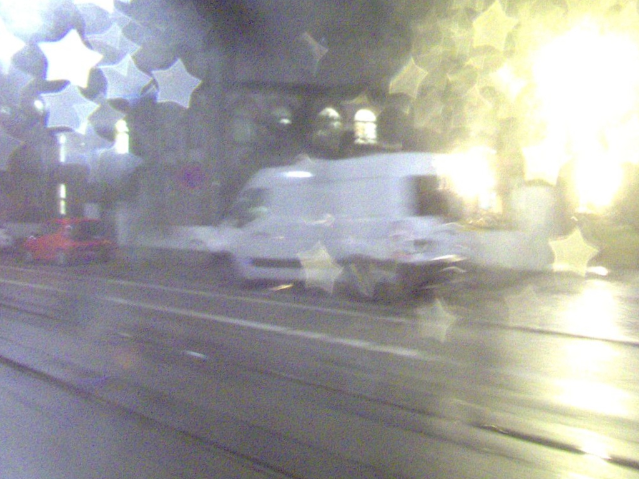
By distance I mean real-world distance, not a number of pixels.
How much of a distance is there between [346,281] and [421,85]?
1883 centimetres

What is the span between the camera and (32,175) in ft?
179

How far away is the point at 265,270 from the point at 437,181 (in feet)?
12.8

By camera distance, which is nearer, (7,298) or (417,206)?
(417,206)

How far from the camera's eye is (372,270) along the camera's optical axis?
1043 centimetres

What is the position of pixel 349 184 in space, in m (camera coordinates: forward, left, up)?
(10.73, -0.52, 0.92)

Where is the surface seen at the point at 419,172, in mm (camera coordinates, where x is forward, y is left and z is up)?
(10192, -1659, 1081)

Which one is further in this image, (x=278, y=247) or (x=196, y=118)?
(x=196, y=118)

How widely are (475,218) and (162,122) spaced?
28297 millimetres

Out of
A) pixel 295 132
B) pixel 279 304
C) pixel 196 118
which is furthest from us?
pixel 196 118

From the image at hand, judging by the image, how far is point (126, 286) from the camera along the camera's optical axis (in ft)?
47.4

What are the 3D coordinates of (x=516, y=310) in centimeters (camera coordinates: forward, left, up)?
(957, -307, -106)

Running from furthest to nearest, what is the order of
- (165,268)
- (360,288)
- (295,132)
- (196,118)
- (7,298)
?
(196,118)
(295,132)
(165,268)
(7,298)
(360,288)

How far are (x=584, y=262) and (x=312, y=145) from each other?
13.8 meters

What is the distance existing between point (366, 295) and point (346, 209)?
4.84 feet

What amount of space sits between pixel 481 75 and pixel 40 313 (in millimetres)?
16482

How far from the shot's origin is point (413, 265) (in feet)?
33.0

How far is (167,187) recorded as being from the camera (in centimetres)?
3570

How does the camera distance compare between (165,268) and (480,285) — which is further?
(165,268)

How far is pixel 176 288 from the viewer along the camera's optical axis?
14523 mm

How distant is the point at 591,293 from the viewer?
1042 centimetres

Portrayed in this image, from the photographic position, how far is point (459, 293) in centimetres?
1003

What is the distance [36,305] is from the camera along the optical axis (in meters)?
11.3
